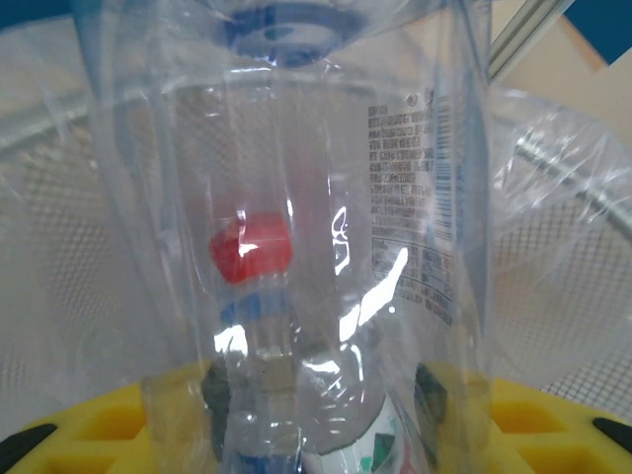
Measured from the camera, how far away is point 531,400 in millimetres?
70

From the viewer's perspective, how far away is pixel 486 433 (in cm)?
6.0

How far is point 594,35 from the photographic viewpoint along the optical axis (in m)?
0.503

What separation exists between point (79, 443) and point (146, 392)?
0.055ft

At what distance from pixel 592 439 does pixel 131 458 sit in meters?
0.067

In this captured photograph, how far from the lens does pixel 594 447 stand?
55 millimetres

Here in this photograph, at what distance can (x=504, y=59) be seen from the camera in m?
0.596

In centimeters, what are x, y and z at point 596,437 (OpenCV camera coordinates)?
(4.2, 3.0, 5.7)

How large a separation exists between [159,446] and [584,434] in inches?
2.54

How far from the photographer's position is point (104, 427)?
0.218ft

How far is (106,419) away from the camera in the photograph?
6.8 centimetres

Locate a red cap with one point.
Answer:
(250, 247)

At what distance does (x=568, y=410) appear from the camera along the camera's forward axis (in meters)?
0.065

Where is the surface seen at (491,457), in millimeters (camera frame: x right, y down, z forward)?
(25, 31, 55)
